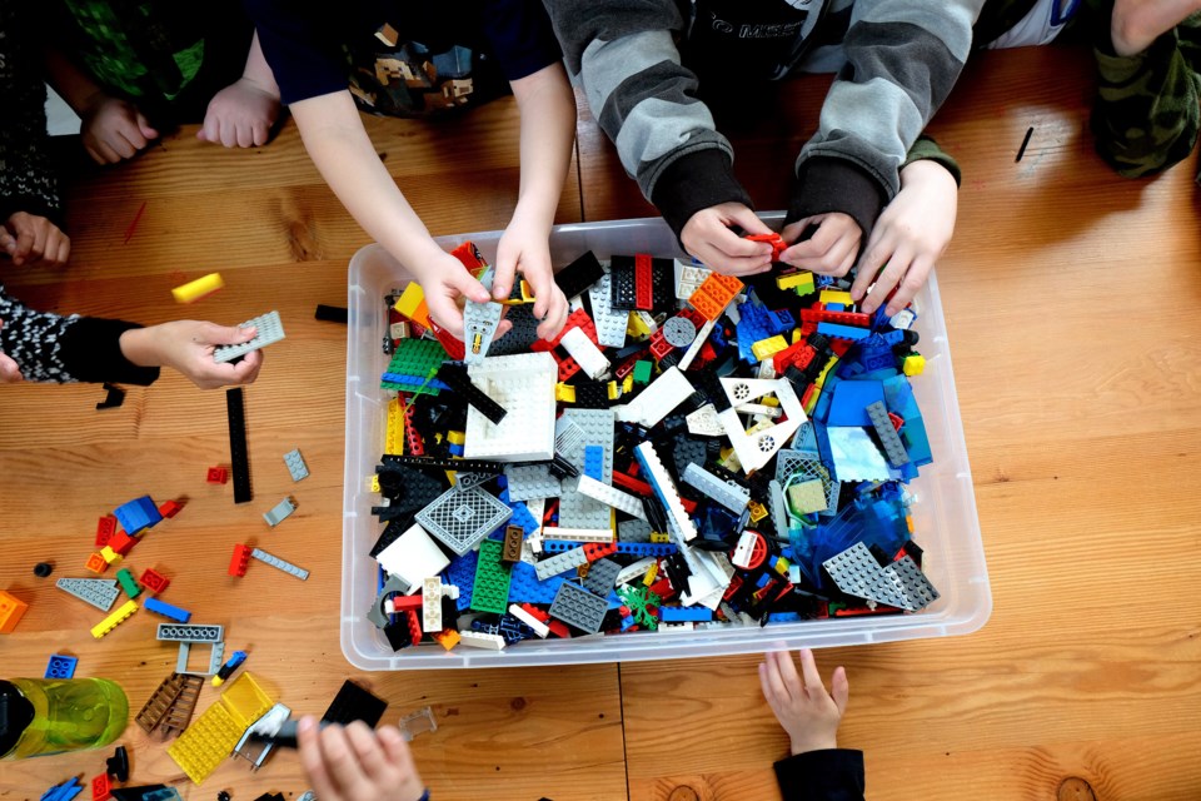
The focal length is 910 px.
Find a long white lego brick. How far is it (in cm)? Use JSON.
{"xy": [666, 492], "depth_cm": 59.2}
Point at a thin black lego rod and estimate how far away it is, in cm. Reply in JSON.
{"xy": [238, 444], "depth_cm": 63.6}
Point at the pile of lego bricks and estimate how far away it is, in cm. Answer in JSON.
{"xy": [646, 458], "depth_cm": 59.8}
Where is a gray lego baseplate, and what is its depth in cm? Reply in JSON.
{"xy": [463, 517], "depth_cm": 59.2}
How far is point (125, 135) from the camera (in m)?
0.668
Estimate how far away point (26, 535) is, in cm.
63.7
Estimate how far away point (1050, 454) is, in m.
0.613
